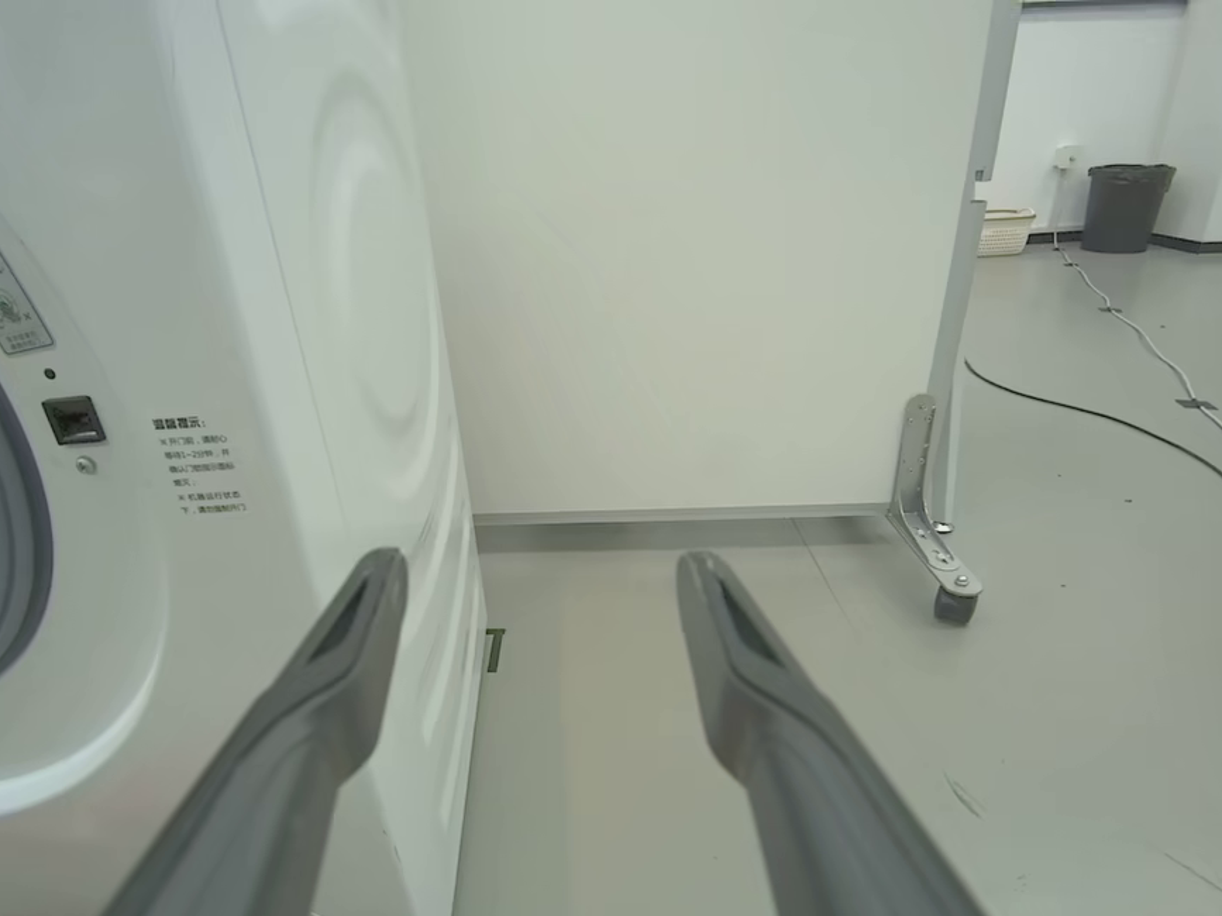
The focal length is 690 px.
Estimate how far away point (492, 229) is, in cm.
75.7
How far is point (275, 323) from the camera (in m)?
0.281
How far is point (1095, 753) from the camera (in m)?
0.612
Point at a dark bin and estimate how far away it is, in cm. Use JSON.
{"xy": [1126, 206], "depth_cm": 227.6}
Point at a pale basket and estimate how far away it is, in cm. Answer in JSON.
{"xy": [1004, 230], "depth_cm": 239.6}
